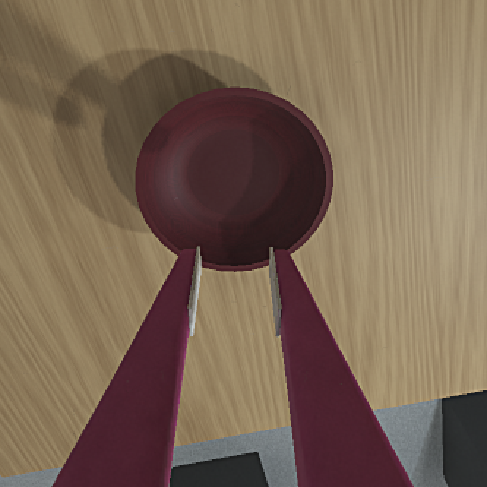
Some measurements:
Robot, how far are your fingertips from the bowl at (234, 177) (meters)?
0.058 m.

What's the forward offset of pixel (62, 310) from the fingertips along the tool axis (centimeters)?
5.4 cm.

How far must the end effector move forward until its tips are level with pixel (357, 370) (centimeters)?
5.6 cm.

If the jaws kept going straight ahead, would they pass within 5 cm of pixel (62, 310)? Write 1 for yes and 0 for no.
0

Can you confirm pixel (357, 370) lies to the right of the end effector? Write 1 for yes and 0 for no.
1

